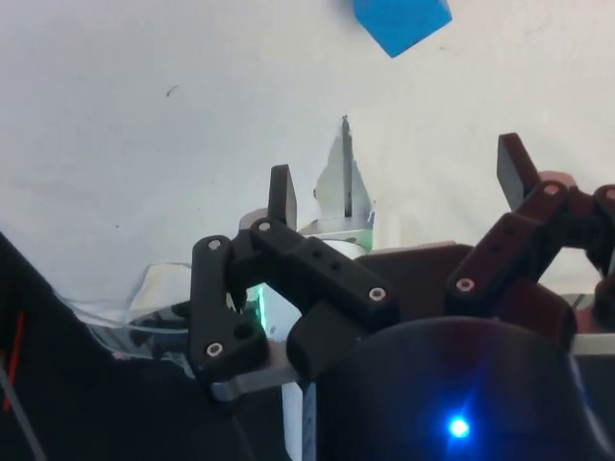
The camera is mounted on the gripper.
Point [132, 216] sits 64.0cm from the camera.
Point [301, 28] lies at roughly 45.3cm from the camera.
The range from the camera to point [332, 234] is 67.7cm.
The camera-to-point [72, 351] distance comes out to 101.3cm.
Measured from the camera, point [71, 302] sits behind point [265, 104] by 27.6cm.
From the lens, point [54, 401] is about 99.6cm away.
